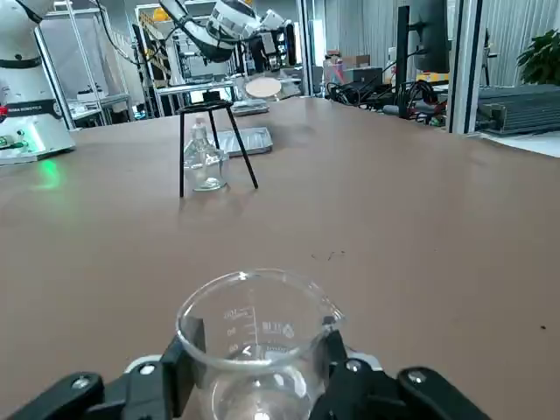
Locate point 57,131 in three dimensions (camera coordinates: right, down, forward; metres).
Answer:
(-0.647, -0.231, 0.971)

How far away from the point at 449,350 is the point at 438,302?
0.04m

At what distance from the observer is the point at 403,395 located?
9.6cm

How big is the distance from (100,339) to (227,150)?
20.72 inches

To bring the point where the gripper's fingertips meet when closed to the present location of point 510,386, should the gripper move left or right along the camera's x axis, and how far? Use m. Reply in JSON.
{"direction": "right", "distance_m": 0.130}

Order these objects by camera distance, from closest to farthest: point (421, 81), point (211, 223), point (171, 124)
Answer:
point (211, 223) < point (421, 81) < point (171, 124)

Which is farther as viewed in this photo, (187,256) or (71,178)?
(71,178)

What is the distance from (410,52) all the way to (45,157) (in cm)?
135.5

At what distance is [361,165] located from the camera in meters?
0.57

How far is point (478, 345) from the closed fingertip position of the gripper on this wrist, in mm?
140

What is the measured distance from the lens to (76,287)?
0.31 meters

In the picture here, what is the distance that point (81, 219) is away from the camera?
474mm

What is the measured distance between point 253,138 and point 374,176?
37.9cm

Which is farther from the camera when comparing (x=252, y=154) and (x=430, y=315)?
(x=252, y=154)

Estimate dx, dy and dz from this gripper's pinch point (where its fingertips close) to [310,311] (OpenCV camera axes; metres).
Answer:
(0.023, -0.003, 0.017)

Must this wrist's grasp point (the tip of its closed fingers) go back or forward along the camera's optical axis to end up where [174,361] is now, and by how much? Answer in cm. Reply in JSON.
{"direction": "back", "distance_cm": 4.3}

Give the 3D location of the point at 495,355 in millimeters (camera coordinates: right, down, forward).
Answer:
(125, 84, 196)

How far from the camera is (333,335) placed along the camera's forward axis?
12.7 centimetres

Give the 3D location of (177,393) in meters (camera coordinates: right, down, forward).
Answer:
(-0.035, 0.061, 0.113)

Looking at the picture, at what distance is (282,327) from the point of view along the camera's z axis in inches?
7.07

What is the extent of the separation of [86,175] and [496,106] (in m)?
0.85

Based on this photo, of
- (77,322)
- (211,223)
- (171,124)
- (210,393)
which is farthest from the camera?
(171,124)

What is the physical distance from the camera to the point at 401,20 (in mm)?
1280

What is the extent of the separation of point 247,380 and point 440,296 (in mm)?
171

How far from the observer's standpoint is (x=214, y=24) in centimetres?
74.1

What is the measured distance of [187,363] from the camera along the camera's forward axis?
0.12m

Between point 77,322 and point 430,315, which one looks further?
point 77,322
